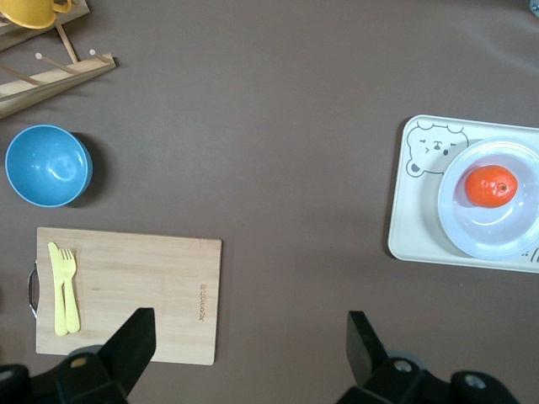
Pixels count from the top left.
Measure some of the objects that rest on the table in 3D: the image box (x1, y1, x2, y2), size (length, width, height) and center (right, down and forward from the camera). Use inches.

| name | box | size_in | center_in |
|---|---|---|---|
| blue bowl | [5, 125, 93, 207] | [5.0, 5.0, 2.0] | [-14.7, -2.4, 22.2] |

